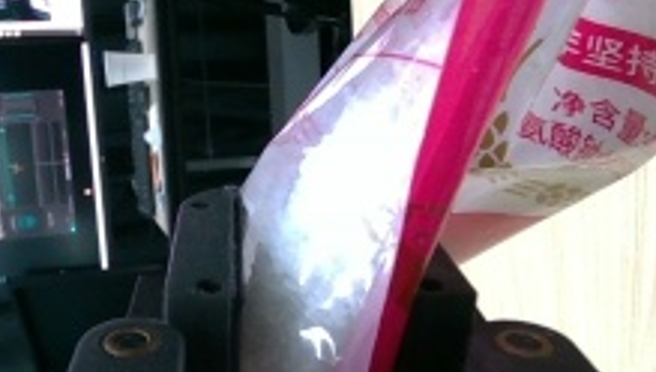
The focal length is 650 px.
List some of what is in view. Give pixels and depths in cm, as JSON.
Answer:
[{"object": "bag", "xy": [366, 187], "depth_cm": 8.1}]

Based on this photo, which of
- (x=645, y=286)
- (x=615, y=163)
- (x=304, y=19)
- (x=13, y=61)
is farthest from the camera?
(x=13, y=61)

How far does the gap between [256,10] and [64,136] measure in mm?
794

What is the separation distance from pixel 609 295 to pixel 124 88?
1.657 meters

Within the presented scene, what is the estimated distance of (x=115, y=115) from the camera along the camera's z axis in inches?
70.61

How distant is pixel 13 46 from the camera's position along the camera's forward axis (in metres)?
1.684

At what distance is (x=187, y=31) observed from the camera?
2104 mm

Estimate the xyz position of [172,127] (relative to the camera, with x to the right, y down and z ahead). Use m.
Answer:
(-0.323, -0.120, 1.330)

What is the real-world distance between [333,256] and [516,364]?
0.025 metres

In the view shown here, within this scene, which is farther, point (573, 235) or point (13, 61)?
point (13, 61)

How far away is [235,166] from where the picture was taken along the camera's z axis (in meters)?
1.774

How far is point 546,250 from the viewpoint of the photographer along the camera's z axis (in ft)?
1.208

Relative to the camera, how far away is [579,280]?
344mm

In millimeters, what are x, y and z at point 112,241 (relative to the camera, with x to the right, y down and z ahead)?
(-618, 157, 1797)

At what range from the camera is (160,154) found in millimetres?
1360

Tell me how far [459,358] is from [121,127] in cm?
183.8

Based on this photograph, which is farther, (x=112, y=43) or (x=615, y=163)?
(x=112, y=43)

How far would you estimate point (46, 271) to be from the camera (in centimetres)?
171.5
